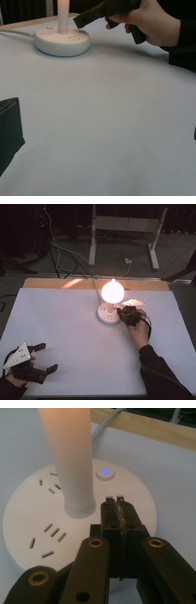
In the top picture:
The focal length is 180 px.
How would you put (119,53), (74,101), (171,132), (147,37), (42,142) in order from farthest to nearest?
(119,53) → (147,37) → (74,101) → (171,132) → (42,142)

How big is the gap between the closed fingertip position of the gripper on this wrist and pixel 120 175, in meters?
0.087

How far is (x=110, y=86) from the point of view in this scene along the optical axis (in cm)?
29.0

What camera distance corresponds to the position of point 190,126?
0.237 meters

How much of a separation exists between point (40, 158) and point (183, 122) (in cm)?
18.7

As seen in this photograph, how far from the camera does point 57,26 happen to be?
368mm

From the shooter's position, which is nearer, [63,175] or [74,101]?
[63,175]

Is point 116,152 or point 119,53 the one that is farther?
point 119,53

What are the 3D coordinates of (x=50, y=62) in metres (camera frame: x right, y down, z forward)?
(-0.089, -0.066, 0.328)

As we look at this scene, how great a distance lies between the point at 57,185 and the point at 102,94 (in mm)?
148

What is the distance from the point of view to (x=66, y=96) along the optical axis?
0.833ft

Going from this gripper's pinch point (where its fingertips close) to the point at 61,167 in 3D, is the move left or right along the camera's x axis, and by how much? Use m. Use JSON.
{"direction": "left", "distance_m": 0.040}

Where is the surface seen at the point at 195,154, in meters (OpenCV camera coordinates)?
(0.109, 0.063, 0.201)

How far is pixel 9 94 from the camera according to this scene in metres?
0.240

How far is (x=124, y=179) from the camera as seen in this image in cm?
16.6

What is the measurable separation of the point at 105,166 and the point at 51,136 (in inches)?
2.63

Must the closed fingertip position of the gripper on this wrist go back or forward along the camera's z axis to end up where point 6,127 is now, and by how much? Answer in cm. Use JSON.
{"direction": "back", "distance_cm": 3.9}

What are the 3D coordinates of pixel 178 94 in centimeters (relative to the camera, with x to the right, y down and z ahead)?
(13.1, -0.5, 29.4)

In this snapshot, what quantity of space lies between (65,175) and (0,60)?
0.251 meters

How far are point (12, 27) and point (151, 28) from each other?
39.3 cm

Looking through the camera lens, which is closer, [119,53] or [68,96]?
[68,96]

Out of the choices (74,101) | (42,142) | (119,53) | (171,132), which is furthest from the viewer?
(119,53)

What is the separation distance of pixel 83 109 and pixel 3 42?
0.881ft

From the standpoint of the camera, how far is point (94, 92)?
27.0 cm

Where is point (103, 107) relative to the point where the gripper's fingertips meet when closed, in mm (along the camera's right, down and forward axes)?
(2, 5, 132)

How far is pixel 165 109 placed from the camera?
25.9 cm

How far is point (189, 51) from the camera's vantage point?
34.6 cm
